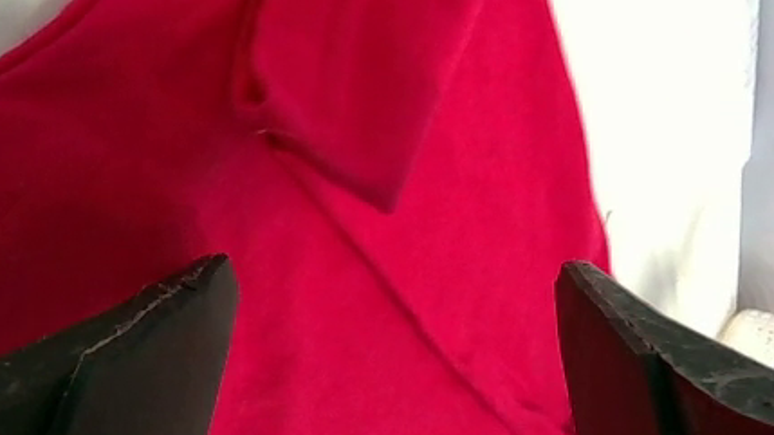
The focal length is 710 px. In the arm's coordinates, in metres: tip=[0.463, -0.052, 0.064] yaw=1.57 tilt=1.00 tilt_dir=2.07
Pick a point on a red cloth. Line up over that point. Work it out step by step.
Red cloth: pixel (305, 80)
Where the gripper would land: (266, 220)
Gap right in the image: about 0.007 m
Gap up in the image: about 0.035 m
Image right, in the arm's axes = (cos(yaw), sin(yaw)) = (cos(1.57), sin(1.57)) = (0.001, 1.000)
Image up, in the arm's axes = (-sin(yaw), cos(yaw)) = (-1.000, 0.001)
Move = gap right * image right + gap up * image up = 0.007 * (0.001, 1.000) + 0.035 * (-1.000, 0.001) = (-0.035, 0.007) m
Target = tip + move = (0.463, -0.052) + (-0.035, 0.007) = (0.428, -0.045) m
Distance to move = sqrt((-0.035)^2 + 0.007^2) = 0.036 m
Lined up before the move (within 0.02 m)? 0.036 >= 0.02, so no
